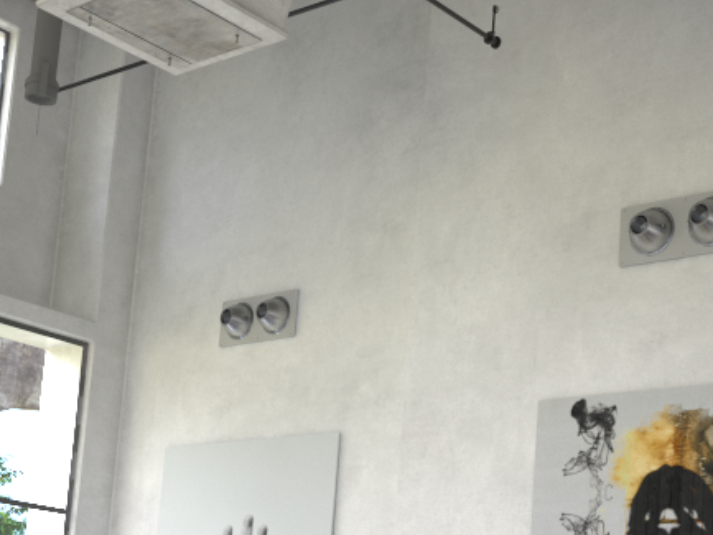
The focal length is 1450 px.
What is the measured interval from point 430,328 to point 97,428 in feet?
14.7

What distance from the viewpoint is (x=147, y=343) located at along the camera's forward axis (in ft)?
49.5

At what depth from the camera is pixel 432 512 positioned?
1140 centimetres

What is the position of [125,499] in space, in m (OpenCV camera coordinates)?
(-2.35, 2.36, 14.66)

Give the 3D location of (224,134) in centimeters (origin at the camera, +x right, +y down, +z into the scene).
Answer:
(-133, -132, 1512)

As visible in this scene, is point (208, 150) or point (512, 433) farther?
point (208, 150)

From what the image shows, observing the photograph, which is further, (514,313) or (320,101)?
(320,101)

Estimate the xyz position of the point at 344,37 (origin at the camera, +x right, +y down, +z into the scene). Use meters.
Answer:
(-0.10, -2.16, 14.29)

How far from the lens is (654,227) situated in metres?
10.6

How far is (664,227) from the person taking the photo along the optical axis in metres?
10.6

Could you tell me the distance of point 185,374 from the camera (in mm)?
14555

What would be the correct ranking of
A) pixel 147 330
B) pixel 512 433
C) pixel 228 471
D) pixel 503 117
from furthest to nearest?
pixel 147 330 → pixel 228 471 → pixel 503 117 → pixel 512 433

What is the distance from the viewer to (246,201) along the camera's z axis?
48.0ft

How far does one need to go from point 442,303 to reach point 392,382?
109 centimetres

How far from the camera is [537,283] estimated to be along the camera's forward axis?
1134 cm

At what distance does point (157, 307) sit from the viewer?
1512 centimetres

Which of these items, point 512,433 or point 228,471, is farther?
point 228,471

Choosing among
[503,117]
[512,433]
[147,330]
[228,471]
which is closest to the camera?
[512,433]

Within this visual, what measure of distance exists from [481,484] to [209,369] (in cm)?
404

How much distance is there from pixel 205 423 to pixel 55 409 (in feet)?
73.5

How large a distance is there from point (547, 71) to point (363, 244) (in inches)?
98.1

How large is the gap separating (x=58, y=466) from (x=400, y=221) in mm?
23983

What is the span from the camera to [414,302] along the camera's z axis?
39.9ft
